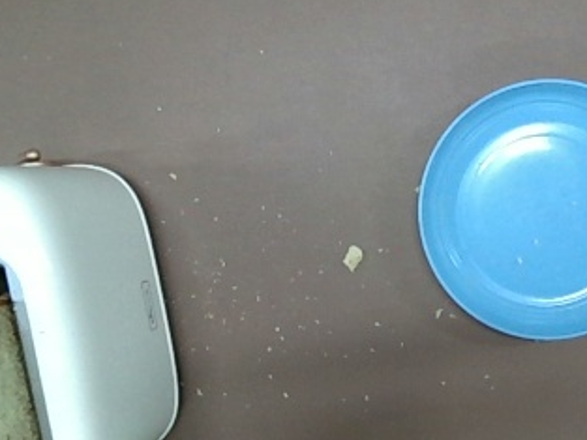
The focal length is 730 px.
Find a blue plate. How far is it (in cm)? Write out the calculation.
Position in the image: (548, 208)
Edge pixels: (549, 81), (549, 337)
Span in the image = 337 - 81 = 256 px
Actual span ~ 19.8 cm
Depth = focal length * actual span / span in the image = 730 * 19.8 / 256 = 56.5 cm
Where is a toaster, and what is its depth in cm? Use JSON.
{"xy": [47, 236], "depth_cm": 43.2}
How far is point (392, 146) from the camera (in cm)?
57.8
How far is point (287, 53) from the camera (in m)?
0.577
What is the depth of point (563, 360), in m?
0.581
